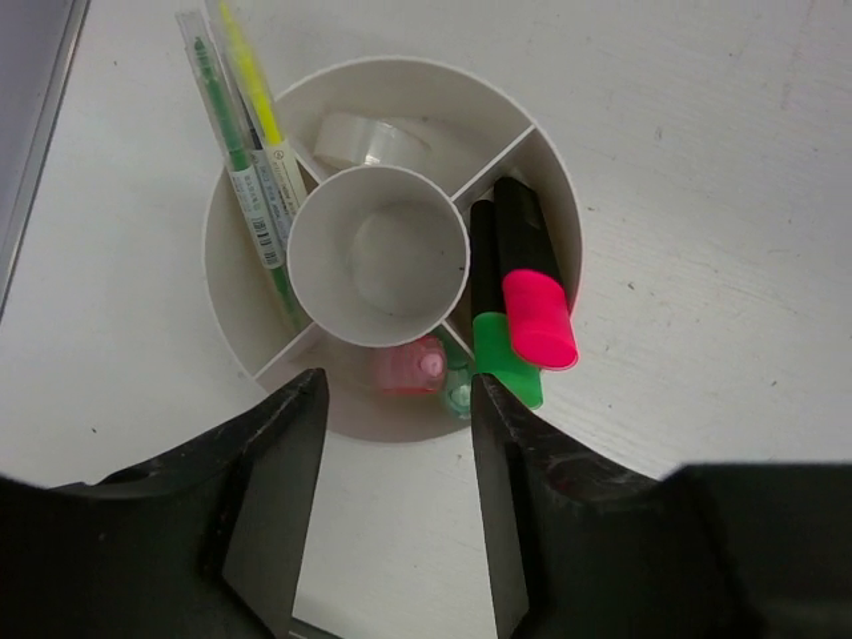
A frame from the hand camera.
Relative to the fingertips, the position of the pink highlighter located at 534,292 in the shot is higher.
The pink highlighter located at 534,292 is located 2.7 inches from the end effector's fingertips.
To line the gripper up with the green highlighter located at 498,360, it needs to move 1.4 inches right.
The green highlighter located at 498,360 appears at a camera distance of 7.3 inches.
